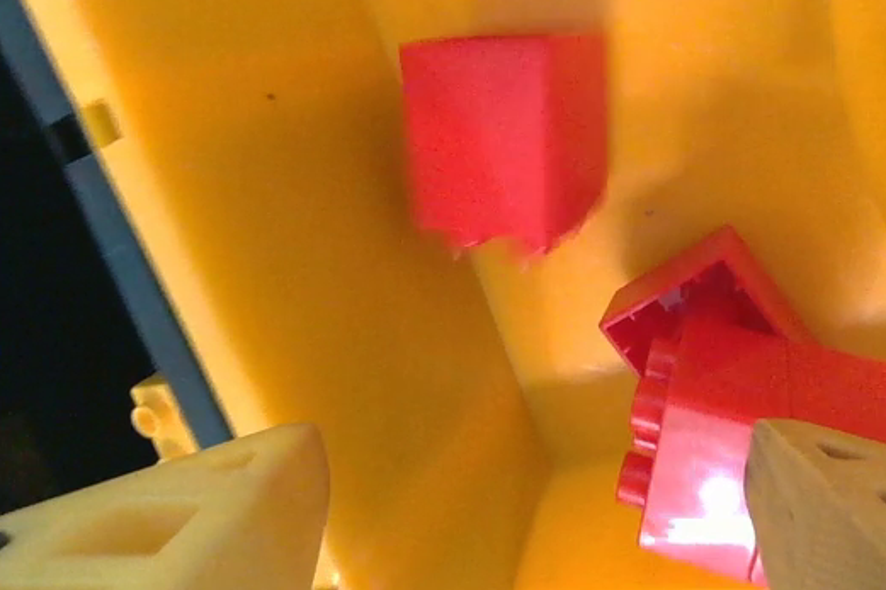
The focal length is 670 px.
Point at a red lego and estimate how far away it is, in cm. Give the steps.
Location: (504, 111)
Opposite edges: (501, 36), (511, 236)
Size in pixels = sqrt((511 - 501)^2 + (236 - 36)^2) = 200 px
Actual size: about 3.6 cm
Depth = focal length * actual size / size in pixels = 670 * 3.6 / 200 = 12.1 cm
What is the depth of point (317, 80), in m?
0.138
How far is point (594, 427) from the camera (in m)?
0.177
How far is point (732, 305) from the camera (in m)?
0.134
